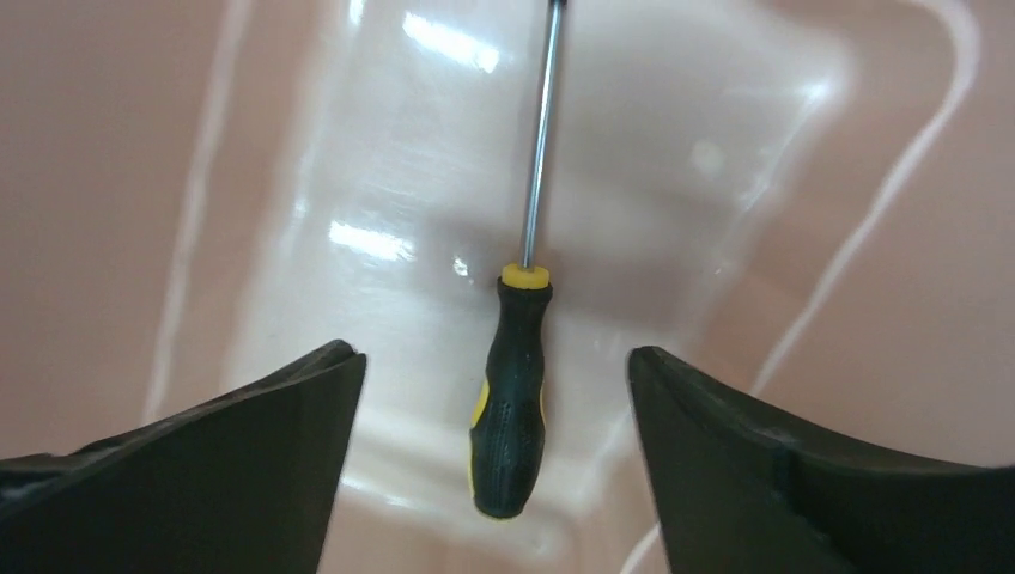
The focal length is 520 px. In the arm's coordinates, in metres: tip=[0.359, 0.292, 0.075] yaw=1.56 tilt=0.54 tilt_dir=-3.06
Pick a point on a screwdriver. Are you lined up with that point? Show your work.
Screwdriver: at (509, 427)
Going straight down, the gripper lands at: (500, 298)
Gap right in the image ≈ 0.003 m
Gap up in the image ≈ -0.046 m
Image right, in the arm's axes = (cos(yaw), sin(yaw)) = (cos(1.56), sin(1.56)) = (0.011, 1.000)
Image up, in the arm's axes = (-sin(yaw), cos(yaw)) = (-1.000, 0.011)
Move = gap right × image right + gap up × image up = 0.003 × (0.011, 1.000) + (-0.046) × (-1.000, 0.011) = (0.046, 0.002) m
Target = tip + move = (0.359, 0.292) + (0.046, 0.002) = (0.405, 0.294) m
Length of the move = √(0.046² + 0.002²) = 0.046 m
Lined up (within 0.02 m)? 0.046 ≥ 0.02, so no
